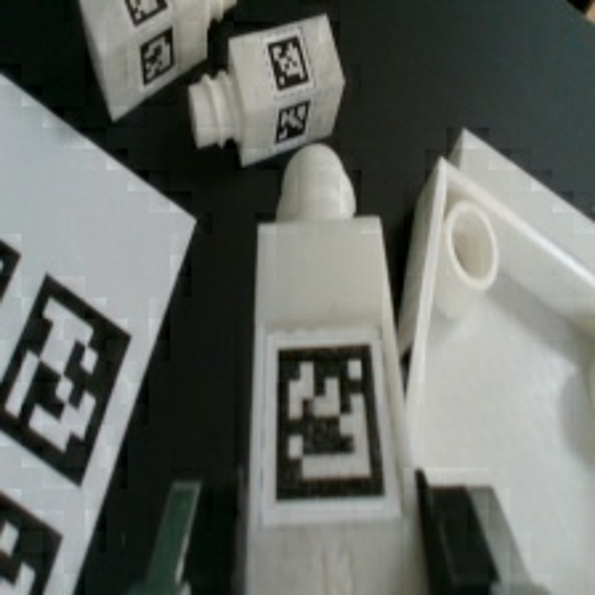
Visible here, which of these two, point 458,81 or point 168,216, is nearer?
point 168,216

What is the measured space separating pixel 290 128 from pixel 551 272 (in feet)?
0.561

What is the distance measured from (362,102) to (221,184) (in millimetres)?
105

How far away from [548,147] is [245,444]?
0.845ft

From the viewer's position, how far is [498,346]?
0.264 m

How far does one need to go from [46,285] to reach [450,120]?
26.2 cm

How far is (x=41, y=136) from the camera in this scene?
23.8 cm

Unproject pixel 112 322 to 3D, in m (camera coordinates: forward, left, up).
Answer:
(0.221, 0.099, -0.009)

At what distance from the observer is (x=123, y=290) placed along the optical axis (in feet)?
0.743

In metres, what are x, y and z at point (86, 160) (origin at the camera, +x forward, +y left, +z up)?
(0.240, 0.123, 0.042)

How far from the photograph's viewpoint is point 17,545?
7.47 inches

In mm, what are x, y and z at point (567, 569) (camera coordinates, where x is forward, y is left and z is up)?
(238, -151, -89)

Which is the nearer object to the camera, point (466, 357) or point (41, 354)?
point (41, 354)

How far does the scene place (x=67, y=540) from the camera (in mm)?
194

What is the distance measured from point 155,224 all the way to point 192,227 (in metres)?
0.020

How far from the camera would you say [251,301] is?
0.240 meters

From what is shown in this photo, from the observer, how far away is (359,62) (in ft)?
0.979

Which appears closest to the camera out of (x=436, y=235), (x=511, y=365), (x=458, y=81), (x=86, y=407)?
(x=86, y=407)

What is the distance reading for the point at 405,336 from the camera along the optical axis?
0.237 m

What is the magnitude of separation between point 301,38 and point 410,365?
0.418 ft

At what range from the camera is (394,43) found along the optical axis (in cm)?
30.9

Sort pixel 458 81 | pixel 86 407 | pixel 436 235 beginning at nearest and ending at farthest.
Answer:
1. pixel 86 407
2. pixel 436 235
3. pixel 458 81

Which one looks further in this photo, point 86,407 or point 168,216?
point 168,216
